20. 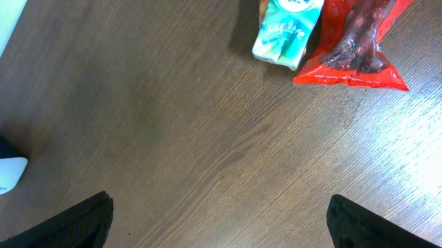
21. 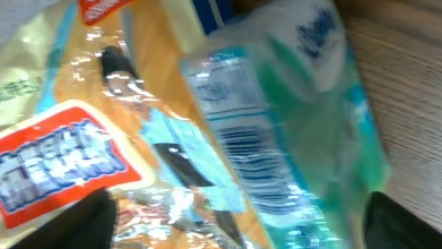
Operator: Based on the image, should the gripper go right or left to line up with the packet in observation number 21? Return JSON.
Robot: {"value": "left"}
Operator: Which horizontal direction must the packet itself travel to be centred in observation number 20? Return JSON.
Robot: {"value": "left"}
